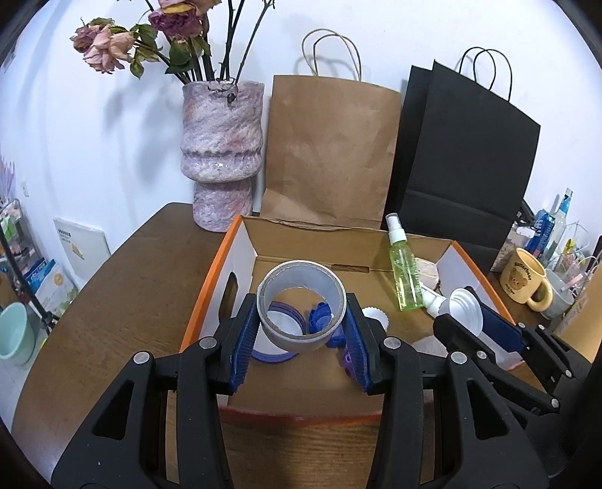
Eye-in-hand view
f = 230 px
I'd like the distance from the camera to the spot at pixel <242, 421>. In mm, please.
136 millimetres.
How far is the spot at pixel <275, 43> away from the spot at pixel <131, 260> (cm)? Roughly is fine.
42 centimetres.
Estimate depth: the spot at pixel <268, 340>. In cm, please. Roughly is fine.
21 centimetres.
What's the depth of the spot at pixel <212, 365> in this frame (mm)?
66 millimetres.
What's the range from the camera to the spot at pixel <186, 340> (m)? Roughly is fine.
0.13 metres.
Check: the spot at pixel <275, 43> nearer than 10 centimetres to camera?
No.
